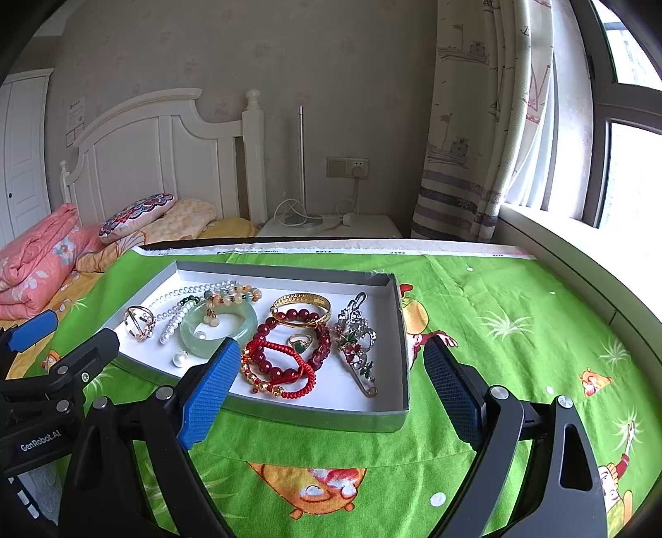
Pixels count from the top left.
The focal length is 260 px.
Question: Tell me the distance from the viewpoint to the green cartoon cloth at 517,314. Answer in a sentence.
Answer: From where the picture was taken, the green cartoon cloth at 517,314 is about 9.9 inches away.

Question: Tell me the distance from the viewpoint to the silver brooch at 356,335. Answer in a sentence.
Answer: From where the picture was taken, the silver brooch at 356,335 is about 8.2 inches away.

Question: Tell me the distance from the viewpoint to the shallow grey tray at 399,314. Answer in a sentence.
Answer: From where the picture was taken, the shallow grey tray at 399,314 is about 8.7 inches away.

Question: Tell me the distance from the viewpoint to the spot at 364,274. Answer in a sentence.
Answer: From where the picture was taken, the spot at 364,274 is about 11.0 inches away.

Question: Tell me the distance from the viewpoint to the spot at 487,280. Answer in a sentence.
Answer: From where the picture was taken, the spot at 487,280 is about 12.8 inches away.

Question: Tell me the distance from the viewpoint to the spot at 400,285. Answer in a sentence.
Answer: From where the picture was taken, the spot at 400,285 is about 12.4 inches away.

